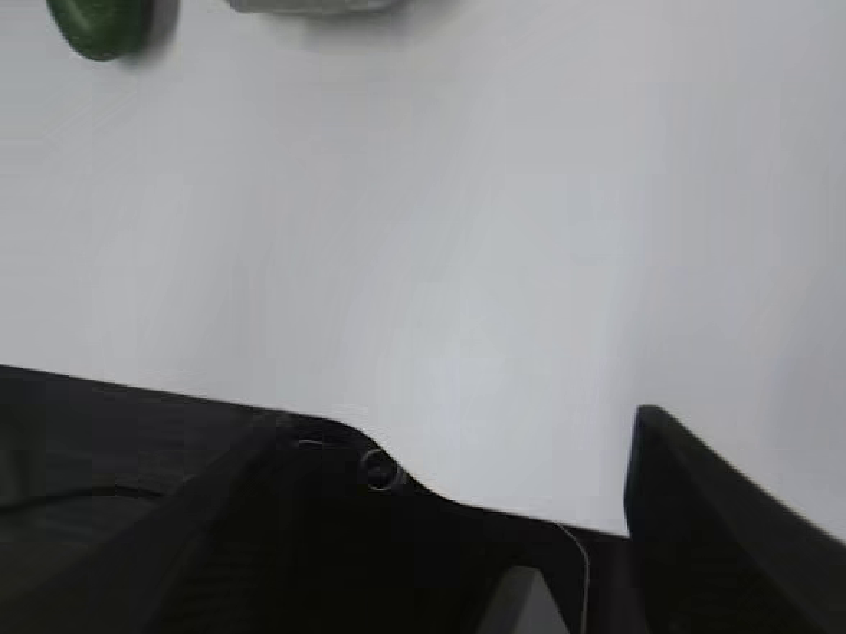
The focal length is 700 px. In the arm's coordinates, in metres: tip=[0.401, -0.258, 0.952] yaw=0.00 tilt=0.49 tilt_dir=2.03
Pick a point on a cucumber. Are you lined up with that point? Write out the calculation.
Cucumber: pixel (99, 19)
Spot straight below the gripper: (545, 375)
Gap right in the picture ~ -0.195 m
Gap up in the picture ~ 0.156 m
Picture right, in the arm's axes = (cos(yaw), sin(yaw)) = (cos(0.00), sin(0.00)) = (1.000, 0.000)
Picture up, in the arm's axes = (-sin(yaw), cos(yaw)) = (0.000, 1.000)
Move = gap right * picture right + gap up * picture up = -0.195 * (1.000, 0.000) + 0.156 * (0.000, 1.000) = (-0.195, 0.156) m
New position = tip + move = (0.401, -0.258) + (-0.195, 0.156) = (0.206, -0.102) m
Distance to move = sqrt((-0.195)**2 + 0.156**2) = 0.250 m
Lined up (within 0.02 m)? 0.250 >= 0.02, so no
